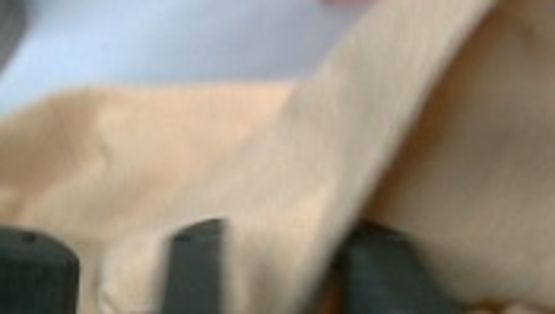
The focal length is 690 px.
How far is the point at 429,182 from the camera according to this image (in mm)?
101

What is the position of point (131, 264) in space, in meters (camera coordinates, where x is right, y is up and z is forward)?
(-0.028, -0.021, 0.130)

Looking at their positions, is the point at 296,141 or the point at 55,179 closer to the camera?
the point at 296,141

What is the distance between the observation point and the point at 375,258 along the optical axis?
90mm

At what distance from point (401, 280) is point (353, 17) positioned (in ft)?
0.41

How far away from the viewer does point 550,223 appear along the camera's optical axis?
9.5 cm

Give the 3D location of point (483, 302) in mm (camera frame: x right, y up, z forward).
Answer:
(30, -22, 102)

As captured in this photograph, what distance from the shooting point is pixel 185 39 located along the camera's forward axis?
0.744ft

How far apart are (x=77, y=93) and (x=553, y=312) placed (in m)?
0.14

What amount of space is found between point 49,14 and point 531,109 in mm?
230

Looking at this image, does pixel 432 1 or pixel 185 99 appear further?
pixel 185 99

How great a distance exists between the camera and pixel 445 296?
0.08m

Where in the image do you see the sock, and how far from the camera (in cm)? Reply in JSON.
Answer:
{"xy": [524, 147], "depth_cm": 9.6}

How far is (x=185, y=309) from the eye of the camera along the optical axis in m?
0.08

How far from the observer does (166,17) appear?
241 millimetres

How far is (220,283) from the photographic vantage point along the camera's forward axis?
0.08 metres

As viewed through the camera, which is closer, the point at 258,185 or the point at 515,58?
the point at 515,58
